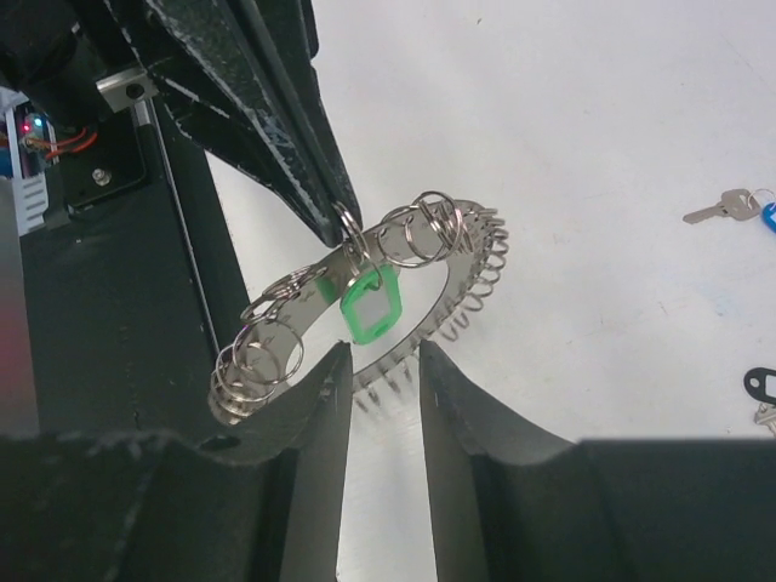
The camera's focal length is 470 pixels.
How far does the green tag at (370,308) sit to either side of the jaws in cm? Use a full sentence. To be in line with the green tag at (370,308), the fingertips should slide 0.5cm left.
Estimate how much forward motion is left before the fingertips draw even with the green tag at (370,308). I need it in cm. Use a full sentence. Projected onto the approach axis, the distance from the fingertips to the green tag at (370,308) comes to 1.5cm.
